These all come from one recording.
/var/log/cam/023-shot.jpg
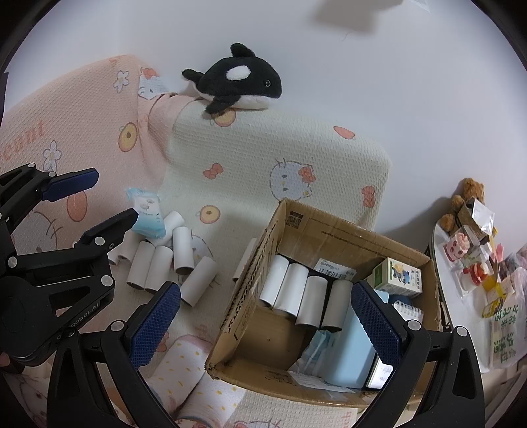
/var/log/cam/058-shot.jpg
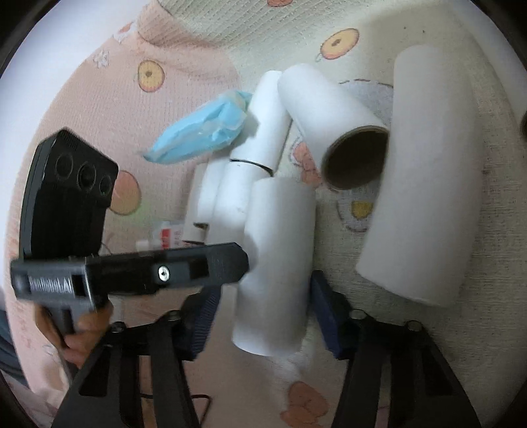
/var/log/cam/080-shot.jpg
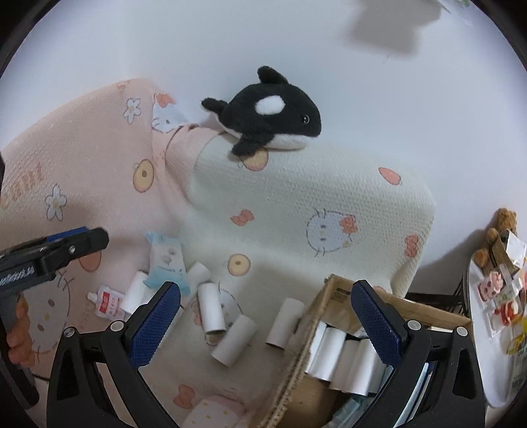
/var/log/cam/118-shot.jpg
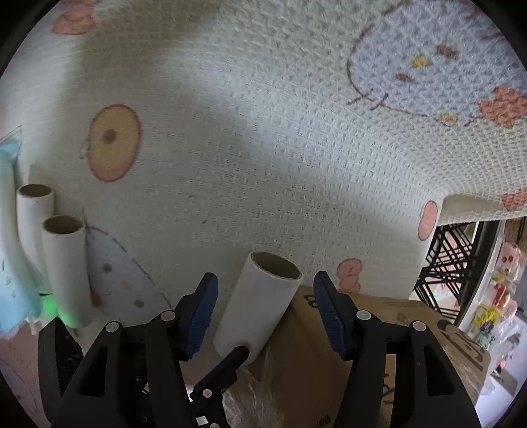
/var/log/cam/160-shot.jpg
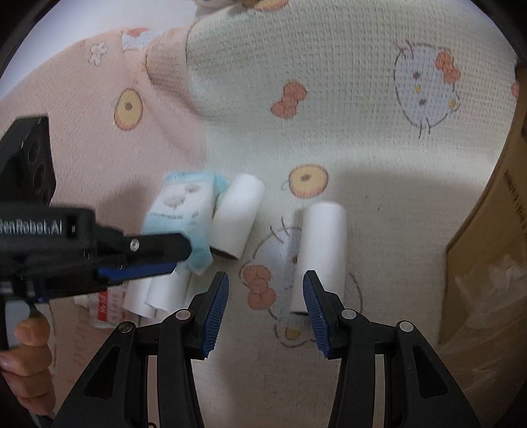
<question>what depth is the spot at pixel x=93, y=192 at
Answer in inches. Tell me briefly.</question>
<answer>8.1 inches or so.</answer>
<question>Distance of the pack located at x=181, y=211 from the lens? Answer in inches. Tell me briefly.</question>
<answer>Roughly 7.6 inches from the viewpoint.</answer>
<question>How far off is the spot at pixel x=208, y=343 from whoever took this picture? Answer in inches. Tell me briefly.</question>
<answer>It's about 3.0 inches away.</answer>
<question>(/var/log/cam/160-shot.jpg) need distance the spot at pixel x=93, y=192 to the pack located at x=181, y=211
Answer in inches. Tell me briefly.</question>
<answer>~6.3 inches</answer>
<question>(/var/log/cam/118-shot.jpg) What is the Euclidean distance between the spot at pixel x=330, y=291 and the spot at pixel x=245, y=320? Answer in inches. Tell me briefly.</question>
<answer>About 2.1 inches.</answer>
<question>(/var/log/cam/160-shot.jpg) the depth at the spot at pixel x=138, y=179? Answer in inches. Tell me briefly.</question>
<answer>It's about 10.2 inches away.</answer>
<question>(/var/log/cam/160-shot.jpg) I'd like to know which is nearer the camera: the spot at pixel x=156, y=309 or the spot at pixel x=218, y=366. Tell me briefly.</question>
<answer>Closer: the spot at pixel x=218, y=366</answer>
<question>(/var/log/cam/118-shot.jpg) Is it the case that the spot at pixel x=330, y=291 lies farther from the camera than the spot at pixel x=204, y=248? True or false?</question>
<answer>False.</answer>
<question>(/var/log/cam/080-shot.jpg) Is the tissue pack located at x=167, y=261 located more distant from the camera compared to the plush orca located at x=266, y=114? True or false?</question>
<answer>True.</answer>
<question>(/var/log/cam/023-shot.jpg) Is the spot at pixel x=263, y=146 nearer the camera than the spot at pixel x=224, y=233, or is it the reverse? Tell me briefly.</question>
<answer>Going with the spot at pixel x=263, y=146.</answer>
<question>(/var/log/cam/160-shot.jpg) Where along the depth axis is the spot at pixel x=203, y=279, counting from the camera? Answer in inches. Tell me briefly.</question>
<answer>Its depth is about 8.5 inches.</answer>
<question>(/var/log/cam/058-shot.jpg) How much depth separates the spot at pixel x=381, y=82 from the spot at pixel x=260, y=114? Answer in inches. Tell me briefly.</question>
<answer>1.9 inches behind.</answer>
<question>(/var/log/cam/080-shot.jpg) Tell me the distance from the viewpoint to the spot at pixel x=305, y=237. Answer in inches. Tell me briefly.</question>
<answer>About 16.1 inches from the camera.</answer>
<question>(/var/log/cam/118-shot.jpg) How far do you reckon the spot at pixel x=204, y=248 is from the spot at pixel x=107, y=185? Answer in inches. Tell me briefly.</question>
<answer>I get 3.4 inches.</answer>
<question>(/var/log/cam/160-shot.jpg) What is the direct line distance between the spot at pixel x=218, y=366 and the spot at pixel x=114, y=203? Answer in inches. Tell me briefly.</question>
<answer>About 9.9 inches.</answer>
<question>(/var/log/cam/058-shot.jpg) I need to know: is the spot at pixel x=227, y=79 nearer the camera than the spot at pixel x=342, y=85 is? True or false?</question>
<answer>False.</answer>
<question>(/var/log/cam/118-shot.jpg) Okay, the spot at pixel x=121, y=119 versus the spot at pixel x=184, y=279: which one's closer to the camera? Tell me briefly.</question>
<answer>That would be the spot at pixel x=121, y=119.</answer>
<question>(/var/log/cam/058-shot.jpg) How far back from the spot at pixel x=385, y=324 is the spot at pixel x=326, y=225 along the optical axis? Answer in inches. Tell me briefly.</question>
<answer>It's 1.6 inches farther away.</answer>
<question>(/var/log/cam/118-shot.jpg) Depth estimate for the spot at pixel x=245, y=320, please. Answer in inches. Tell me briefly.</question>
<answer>4.3 inches or so.</answer>
